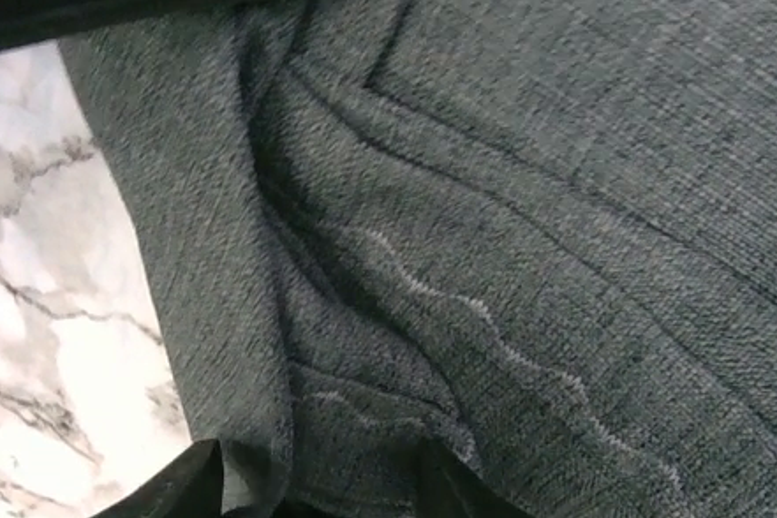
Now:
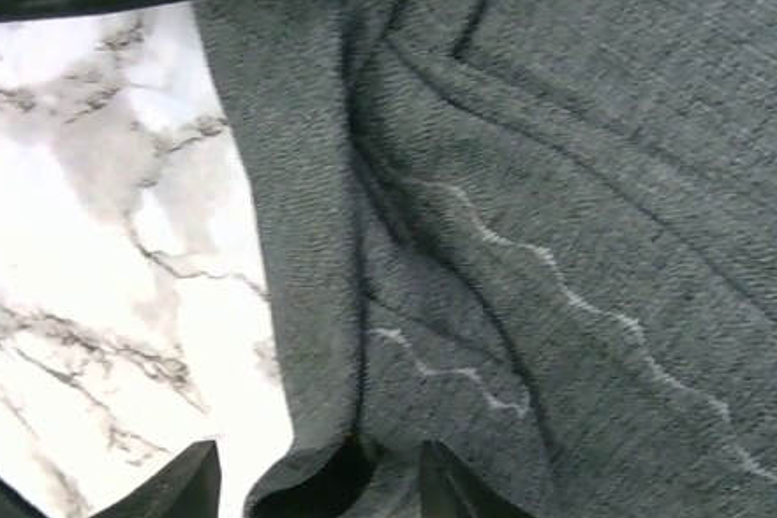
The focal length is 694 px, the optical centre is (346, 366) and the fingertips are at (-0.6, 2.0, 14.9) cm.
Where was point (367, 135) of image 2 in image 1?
[272, 176]
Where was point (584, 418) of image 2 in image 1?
[526, 470]
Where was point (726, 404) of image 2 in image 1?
[676, 470]
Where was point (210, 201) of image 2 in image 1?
[85, 233]
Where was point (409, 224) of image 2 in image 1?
[326, 269]
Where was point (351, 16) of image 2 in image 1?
[247, 40]
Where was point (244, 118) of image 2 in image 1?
[125, 160]
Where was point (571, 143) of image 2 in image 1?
[505, 188]
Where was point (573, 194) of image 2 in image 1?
[509, 246]
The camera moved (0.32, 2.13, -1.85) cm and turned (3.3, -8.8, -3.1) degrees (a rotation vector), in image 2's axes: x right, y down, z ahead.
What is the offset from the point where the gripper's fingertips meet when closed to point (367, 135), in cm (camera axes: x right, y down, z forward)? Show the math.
Same point in image 1: (272, 176)
Lens distortion: small
Corrected for the turn = (272, 176) rotated by (-3.3, 8.8, 3.1) degrees = (388, 218)
Disparity in y = 218 − 135 = 83 px
Pixels from centre = 218 − 366 = -148 px
Depth = (focal length × move down − pixels from centre × move ahead) / disparity = (694 × 2.13 − (-148) × (-1.85)) / 83 = (1478.22 − 273.8) / 83 = 1204.42 / 83 = 14.5 cm
Right of the camera = (x − centre x) × depth / focal length = (367 − 346) × 14.5 / 694 = 0.4 cm
Down from the camera = (y − centre y) × depth / focal length = (135 − 366) × 14.5 / 694 = -4.8 cm
Offset = (right, down, depth) − fingertips = (0.4, -4.8, 14.5) − (-0.6, 2.0, 14.9) = (1.0, -6.8, -0.4) cm
Between the fingers? no
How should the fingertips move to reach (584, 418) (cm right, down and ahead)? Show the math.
Same point in image 1: (526, 470)
Lens distortion: small
Corrected for the turn = (526, 470) rotated by (-3.3, 8.8, 3.1) degrees = (641, 531)
Disparity in y = 531 − 418 = 113 px
Pixels from centre = 531 − 366 = 165 px
Depth = (focal length × move down − pixels from centre × move ahead) / disparity = (694 × 2.13 − 165 × (-1.85)) / 113 = (1478.22 − (-305.25)) / 113 = 1783.47 / 113 = 15.8 cm
Right of the camera = (x − centre x) × depth / focal length = (584 − 346) × 15.8 / 694 = 5.4 cm
Down from the camera = (y − centre y) × depth / focal length = (418 − 366) × 15.8 / 694 = 1.2 cm
Offset = (right, down, depth) − fingertips = (5.4, 1.2, 15.8) − (-0.6, 2.0, 14.9) = (6.0, -0.8, 0.9) cm
Between the fingers? no
